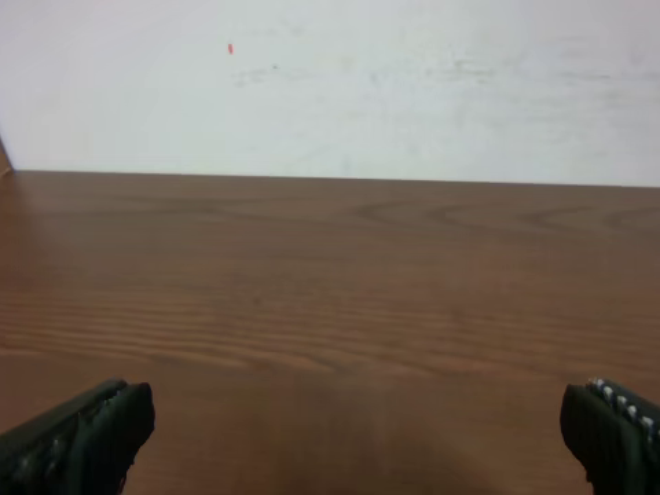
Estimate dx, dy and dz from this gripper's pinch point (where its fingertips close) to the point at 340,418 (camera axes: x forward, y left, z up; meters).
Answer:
(0.193, -0.001, -0.077)

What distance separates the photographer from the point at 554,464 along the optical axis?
0.827 ft

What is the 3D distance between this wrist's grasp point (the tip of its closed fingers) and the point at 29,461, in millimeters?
57

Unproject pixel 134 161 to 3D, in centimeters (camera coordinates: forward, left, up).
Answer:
(65.2, 27.7, 12.2)

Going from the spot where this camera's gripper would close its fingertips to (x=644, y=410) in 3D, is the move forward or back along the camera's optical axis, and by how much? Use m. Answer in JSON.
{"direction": "back", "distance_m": 0.020}

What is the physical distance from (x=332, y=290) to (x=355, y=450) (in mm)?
161

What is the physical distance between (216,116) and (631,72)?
51.9 centimetres

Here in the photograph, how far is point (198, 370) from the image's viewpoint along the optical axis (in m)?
0.330

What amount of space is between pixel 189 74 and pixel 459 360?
0.482 metres

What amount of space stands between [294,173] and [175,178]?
16.7 centimetres

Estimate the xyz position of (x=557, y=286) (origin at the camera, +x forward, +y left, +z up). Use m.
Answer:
(0.394, -0.208, -0.036)

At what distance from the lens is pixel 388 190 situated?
58.1 centimetres

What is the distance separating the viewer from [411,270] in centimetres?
42.8

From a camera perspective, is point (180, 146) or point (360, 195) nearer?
point (360, 195)

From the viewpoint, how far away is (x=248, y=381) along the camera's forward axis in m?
0.319

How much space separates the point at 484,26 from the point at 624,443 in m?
0.531

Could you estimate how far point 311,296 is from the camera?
1.307 ft

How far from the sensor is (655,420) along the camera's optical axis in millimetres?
71

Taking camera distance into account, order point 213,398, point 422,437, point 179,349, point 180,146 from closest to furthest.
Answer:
point 422,437 < point 213,398 < point 179,349 < point 180,146

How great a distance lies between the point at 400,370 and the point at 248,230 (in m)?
0.258

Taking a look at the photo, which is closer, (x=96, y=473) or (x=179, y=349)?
(x=96, y=473)

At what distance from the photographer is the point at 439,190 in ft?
1.889

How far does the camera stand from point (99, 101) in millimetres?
614

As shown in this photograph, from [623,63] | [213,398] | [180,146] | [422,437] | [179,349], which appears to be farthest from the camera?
[180,146]

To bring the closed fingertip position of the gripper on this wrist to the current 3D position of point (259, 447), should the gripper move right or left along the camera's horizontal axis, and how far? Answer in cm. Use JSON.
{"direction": "left", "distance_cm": 4.8}

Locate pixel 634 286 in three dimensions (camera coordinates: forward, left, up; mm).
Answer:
(390, -280, -36)

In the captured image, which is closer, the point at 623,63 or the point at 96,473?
the point at 96,473
